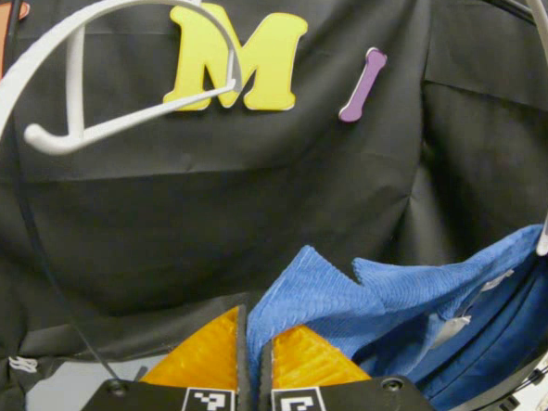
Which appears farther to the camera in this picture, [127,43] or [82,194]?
[82,194]

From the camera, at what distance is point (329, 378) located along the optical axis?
90mm

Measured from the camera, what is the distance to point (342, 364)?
0.324ft

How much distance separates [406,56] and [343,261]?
33.36 inches

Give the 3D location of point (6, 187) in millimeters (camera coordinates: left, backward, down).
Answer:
(569, -442, -26)

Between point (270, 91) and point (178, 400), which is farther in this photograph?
point (270, 91)

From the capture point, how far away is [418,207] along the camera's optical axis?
37.70 inches

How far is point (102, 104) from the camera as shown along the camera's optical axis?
462mm

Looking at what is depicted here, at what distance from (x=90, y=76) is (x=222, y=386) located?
1.888ft

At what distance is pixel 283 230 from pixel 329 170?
23.5 cm

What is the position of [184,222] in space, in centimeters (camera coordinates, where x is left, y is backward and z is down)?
(21.2, -68.0, 4.7)

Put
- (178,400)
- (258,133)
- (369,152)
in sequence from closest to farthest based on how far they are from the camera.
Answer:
(178,400) → (258,133) → (369,152)

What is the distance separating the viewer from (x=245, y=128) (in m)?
0.629

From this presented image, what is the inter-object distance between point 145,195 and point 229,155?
0.698ft

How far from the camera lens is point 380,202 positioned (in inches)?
39.57

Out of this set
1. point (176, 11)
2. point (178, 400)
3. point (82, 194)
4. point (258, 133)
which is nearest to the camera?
point (178, 400)

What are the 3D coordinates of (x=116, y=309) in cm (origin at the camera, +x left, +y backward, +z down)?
(44.8, -72.7, 35.4)

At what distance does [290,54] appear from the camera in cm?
57.8

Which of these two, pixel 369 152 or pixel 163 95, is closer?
pixel 163 95

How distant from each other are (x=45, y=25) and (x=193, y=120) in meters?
0.390

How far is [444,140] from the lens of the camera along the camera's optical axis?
2.608 ft

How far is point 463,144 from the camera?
73.6cm

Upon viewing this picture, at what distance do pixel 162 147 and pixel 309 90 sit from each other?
1.226 ft
